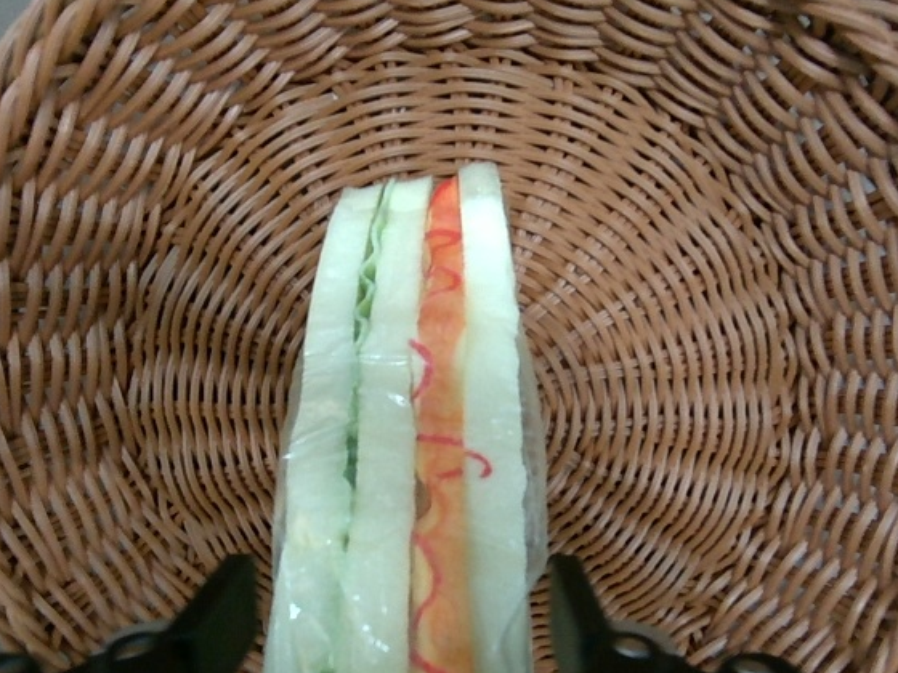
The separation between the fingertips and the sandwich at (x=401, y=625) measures 5.5 cm.
